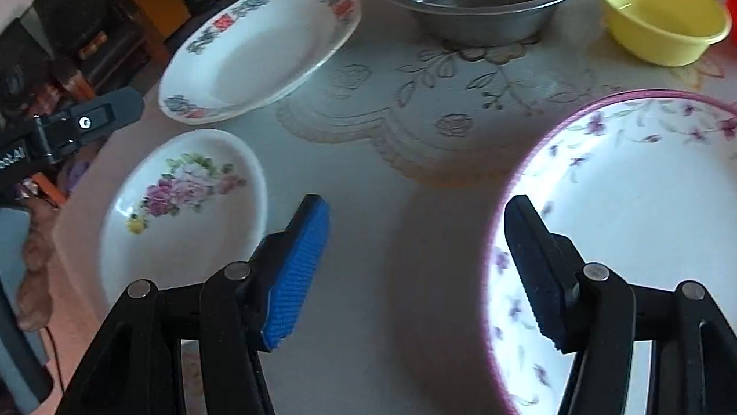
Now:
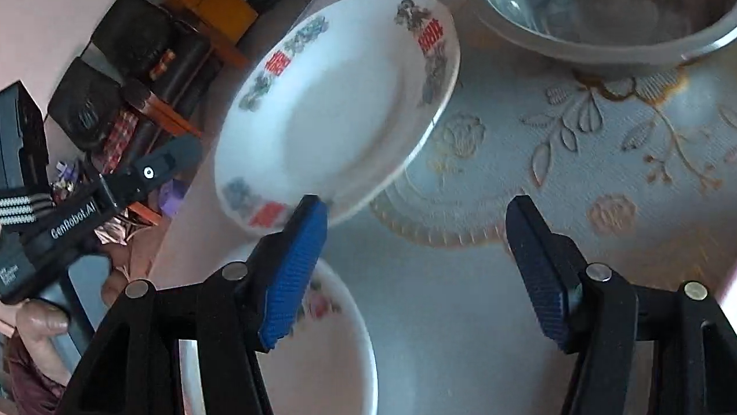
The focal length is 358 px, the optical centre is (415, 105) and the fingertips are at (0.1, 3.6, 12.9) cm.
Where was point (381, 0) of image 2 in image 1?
out of view
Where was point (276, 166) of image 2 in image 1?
[208, 91]
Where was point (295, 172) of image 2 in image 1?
[222, 95]
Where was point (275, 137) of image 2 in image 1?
[211, 73]
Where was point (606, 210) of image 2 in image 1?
[450, 122]
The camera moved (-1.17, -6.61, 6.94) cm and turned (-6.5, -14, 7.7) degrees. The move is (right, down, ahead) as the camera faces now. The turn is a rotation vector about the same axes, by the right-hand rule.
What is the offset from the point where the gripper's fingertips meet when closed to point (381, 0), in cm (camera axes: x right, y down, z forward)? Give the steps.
Match in image 1: out of view, so can't triangulate
Depth by eye ≈ 25.4 cm
Right of the camera ≈ -2.5 cm
Down from the camera ≈ -7.7 cm
From the fingertips = (right, down, depth) − fingertips = (-2.5, -7.7, 25.4) − (0.1, 3.6, 12.9) = (-2.6, -11.3, 12.5) cm
Would closing now pinch that exact spot? no
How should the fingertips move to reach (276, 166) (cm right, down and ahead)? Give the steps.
Match in image 1: (208, 91)
Lens distortion: large, but it has little effect on this depth
With the camera's turn undone = (208, 91) rotated by (6.5, 14, -7.7) degrees = (308, 73)
Shift in y = 73 − 166 = -93 px
Pixels from centre = 73 − 105 = -32 px
Depth = (focal length × move down − pixels from centre × move ahead) ÷ shift = (358 × (-6.61) − (-32) × 6.94) ÷ (-93) = (-2366.38 − (-222.08)) ÷ (-93) = -2144.3 ÷ (-93) = 23.1 cm
Right of the camera ≈ -9.6 cm
Down from the camera ≈ 4.2 cm
From the fingertips = (right, down, depth) − fingertips = (-9.6, 4.2, 23.1) − (0.1, 3.6, 12.9) = (-9.7, 0.6, 10.2) cm
Would closing now pinch that exact spot? no
